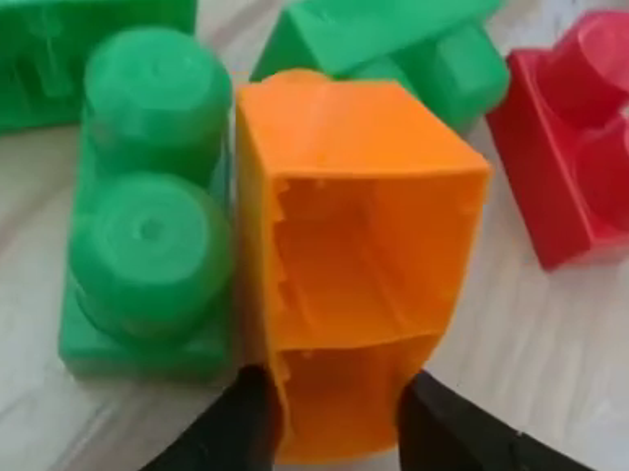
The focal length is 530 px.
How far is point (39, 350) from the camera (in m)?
0.10
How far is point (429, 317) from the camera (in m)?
0.08
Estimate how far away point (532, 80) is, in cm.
13.4
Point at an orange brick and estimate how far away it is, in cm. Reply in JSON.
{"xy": [348, 255], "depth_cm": 9.4}
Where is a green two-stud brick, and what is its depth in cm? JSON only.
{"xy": [145, 241], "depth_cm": 8.1}
